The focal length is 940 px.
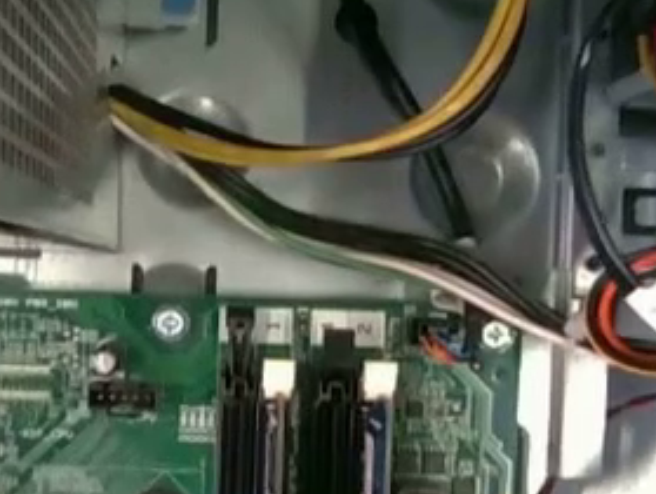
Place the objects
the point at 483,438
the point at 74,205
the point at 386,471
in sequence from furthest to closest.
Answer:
the point at 483,438 → the point at 386,471 → the point at 74,205

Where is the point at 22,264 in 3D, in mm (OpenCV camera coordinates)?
(-70, 4, 208)

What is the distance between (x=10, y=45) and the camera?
0.357 feet

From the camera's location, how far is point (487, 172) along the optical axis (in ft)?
0.739

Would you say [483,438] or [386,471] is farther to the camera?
[483,438]

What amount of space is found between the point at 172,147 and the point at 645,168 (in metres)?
0.109

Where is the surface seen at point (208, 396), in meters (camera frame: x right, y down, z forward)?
(-0.027, 0.034, 0.206)

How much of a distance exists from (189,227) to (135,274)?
0.017 m

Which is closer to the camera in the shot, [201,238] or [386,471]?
[386,471]

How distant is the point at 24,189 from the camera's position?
11.6cm

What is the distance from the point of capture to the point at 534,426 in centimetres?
22.2

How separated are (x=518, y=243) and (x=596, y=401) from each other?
4.0 cm

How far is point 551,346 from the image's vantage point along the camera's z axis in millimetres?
222

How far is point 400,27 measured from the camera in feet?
0.740

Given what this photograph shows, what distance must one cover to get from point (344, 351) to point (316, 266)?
0.024 metres

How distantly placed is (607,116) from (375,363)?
0.082 meters

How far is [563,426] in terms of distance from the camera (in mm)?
220

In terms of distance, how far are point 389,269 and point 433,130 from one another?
0.158 feet

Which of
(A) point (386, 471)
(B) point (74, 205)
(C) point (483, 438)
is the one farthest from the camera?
(C) point (483, 438)

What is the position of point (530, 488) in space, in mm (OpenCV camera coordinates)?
(47, 57, 222)

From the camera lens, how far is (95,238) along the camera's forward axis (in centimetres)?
17.8

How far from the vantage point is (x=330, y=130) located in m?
0.222

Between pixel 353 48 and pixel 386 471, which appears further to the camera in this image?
pixel 353 48
